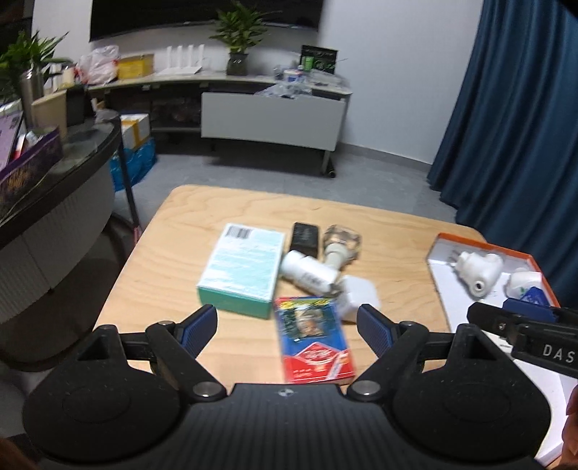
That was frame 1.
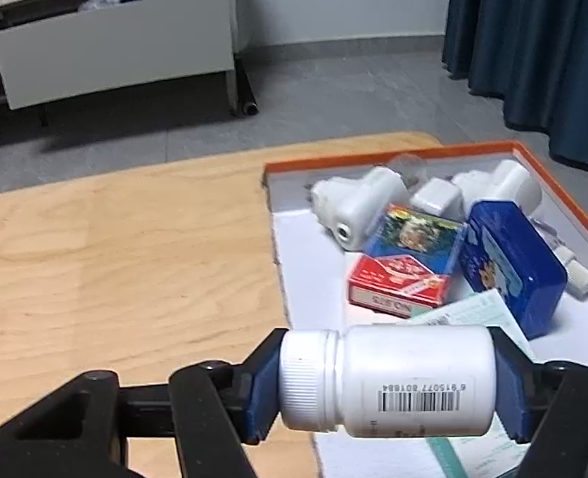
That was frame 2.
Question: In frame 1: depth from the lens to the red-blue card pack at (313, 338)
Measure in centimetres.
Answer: That's 21.1 centimetres.

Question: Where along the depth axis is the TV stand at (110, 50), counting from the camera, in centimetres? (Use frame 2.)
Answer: Close to 121.8 centimetres.

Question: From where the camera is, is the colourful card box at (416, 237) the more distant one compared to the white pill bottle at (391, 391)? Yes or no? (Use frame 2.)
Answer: Yes.

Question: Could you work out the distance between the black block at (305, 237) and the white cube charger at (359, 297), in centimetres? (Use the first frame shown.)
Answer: Close to 10.2 centimetres.

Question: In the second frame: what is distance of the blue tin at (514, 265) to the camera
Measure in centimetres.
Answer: The camera is 30.1 centimetres from the blue tin at (514, 265).

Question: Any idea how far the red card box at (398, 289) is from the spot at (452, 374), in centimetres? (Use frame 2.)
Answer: They're about 18.0 centimetres apart.

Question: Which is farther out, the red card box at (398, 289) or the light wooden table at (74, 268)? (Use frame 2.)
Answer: The light wooden table, it's more distant.

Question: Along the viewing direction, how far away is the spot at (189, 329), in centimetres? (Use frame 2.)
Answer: Close to 34.0 centimetres.

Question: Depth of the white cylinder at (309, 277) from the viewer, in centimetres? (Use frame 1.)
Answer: Estimated at 25.6 centimetres.

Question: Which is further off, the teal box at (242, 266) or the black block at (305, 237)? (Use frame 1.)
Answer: The black block is the more distant one.

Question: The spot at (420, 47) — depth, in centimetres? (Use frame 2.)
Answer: 183.8 centimetres, roughly.

